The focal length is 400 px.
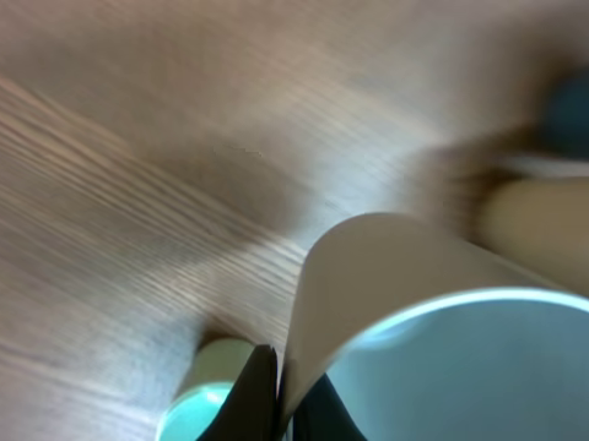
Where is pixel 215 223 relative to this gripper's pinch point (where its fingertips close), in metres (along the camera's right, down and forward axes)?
(-0.053, -0.032, 0.185)

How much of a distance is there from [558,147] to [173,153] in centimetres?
27.4

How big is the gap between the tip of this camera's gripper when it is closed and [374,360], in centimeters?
7.0

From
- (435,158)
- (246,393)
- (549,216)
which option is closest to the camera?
(246,393)

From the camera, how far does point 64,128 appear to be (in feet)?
0.845

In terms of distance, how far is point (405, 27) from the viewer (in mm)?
274

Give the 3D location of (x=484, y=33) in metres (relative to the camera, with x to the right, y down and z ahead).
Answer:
(0.134, -0.132, 0.282)

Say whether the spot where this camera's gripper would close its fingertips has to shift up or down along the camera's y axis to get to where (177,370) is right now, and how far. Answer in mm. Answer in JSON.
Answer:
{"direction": "down", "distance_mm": 78}

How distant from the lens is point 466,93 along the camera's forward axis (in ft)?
0.942

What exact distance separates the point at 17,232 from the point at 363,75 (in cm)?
25.9

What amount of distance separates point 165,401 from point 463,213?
0.266m

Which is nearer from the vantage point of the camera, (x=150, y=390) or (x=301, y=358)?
(x=301, y=358)

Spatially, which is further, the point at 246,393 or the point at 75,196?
the point at 75,196

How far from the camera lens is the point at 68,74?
0.829ft

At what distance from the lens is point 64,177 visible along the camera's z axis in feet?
0.861

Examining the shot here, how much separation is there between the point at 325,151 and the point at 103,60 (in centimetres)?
15.8

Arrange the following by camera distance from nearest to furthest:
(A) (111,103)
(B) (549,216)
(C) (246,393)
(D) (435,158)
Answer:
(C) (246,393) → (B) (549,216) → (A) (111,103) → (D) (435,158)

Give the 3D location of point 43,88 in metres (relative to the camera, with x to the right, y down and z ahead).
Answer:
(-0.162, -0.085, 0.252)

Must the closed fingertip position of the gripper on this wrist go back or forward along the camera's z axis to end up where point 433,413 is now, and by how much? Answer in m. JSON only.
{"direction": "forward", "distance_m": 0.037}

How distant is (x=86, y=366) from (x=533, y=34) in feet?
1.318

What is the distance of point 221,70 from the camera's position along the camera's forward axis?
264 mm

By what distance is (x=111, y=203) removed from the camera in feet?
0.882

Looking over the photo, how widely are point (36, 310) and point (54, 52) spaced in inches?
6.89

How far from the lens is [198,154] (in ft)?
0.888

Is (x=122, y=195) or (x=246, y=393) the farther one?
(x=122, y=195)

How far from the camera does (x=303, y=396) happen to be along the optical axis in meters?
0.069

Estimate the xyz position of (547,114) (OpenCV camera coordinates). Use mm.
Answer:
(184, -77, 290)
